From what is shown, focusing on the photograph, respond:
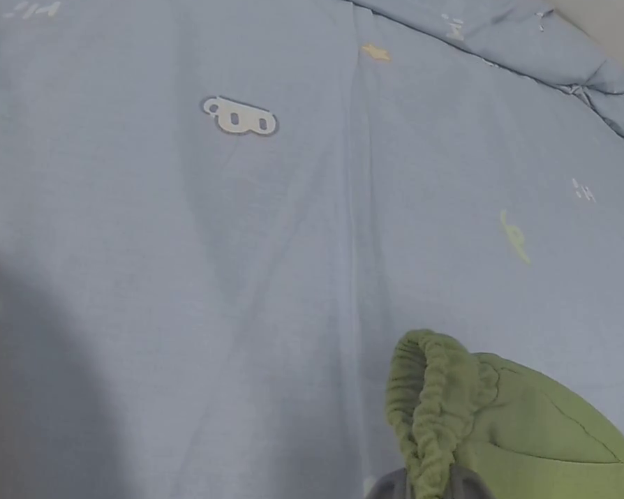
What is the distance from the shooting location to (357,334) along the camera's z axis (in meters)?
0.192

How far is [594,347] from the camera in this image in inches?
9.45

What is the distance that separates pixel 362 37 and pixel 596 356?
1.311ft

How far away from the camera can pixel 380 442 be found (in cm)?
16.3

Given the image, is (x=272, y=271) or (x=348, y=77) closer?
(x=272, y=271)

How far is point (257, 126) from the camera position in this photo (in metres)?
0.250

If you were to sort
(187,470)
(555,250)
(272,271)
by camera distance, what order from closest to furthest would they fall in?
1. (187,470)
2. (272,271)
3. (555,250)

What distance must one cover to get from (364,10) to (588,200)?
1.220ft

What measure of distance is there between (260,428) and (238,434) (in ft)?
0.034

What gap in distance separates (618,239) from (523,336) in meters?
0.274

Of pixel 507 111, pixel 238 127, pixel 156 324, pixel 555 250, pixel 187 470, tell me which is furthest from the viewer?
pixel 507 111

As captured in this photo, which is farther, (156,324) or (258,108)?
(258,108)

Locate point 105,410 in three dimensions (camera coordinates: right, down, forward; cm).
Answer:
(-9.2, 6.4, 14.3)

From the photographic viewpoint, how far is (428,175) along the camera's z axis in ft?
0.916

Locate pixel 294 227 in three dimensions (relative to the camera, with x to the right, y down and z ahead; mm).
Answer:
(-10, -13, 216)

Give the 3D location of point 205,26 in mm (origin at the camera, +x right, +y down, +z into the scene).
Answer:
(-100, -189, 295)

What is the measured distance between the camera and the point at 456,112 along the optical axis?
1.148 feet

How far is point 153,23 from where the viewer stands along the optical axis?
27.9cm

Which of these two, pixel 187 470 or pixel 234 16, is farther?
pixel 234 16

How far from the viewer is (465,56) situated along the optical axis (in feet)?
1.457

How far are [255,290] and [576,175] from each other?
436mm

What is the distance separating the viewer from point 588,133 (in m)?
0.493

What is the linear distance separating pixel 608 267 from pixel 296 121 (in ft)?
1.161
